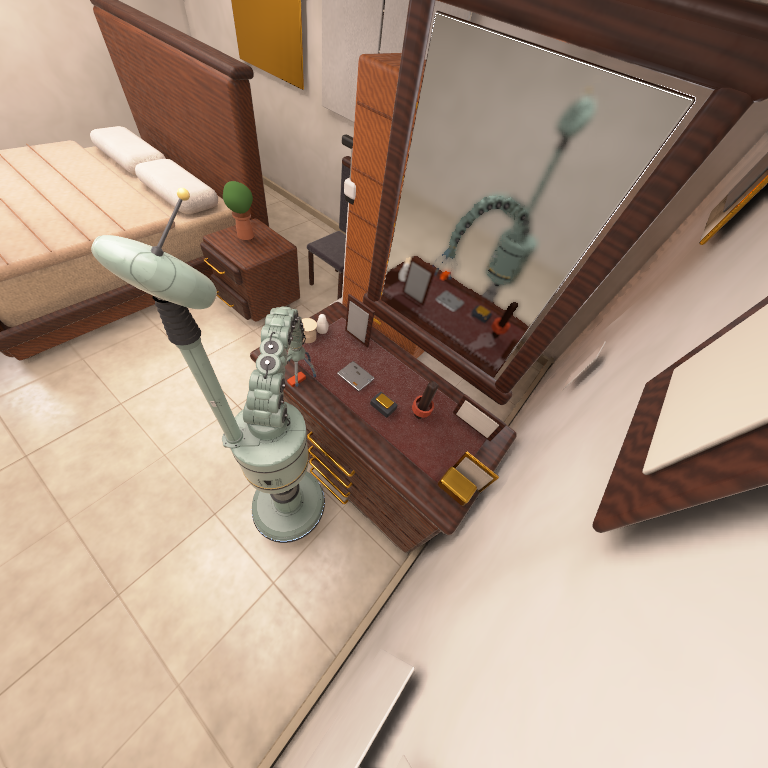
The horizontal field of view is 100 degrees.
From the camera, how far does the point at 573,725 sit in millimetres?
330

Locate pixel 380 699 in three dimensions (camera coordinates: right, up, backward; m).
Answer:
(-0.008, -0.759, -0.774)

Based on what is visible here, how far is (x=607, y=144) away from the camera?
104.1 centimetres

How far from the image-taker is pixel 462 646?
2.215ft

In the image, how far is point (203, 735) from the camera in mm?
1580

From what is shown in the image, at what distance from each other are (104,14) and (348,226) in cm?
307.6

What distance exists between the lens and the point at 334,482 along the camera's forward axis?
2.31m

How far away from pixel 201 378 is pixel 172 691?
6.122ft

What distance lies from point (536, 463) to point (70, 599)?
2552mm

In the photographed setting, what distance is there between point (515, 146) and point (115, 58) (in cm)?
440.1

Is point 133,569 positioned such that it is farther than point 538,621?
Yes

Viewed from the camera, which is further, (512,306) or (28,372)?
(28,372)

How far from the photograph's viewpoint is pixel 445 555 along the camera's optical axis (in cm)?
145.7

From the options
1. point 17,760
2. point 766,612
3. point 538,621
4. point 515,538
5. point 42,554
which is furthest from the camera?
point 42,554

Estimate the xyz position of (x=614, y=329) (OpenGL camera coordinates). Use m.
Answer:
(1.201, 0.284, -1.676)

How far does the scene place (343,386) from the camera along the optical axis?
185.0 centimetres

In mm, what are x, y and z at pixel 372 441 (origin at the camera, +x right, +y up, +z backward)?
(-61, -304, -1703)

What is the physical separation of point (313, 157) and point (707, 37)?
410.8cm

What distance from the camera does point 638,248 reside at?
2.46 metres

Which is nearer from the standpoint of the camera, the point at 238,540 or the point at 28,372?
the point at 238,540

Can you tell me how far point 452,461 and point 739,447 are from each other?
140.1cm

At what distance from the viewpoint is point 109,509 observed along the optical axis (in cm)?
206.9

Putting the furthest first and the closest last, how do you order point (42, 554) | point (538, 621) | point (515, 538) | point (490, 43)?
point (42, 554) > point (490, 43) > point (515, 538) > point (538, 621)
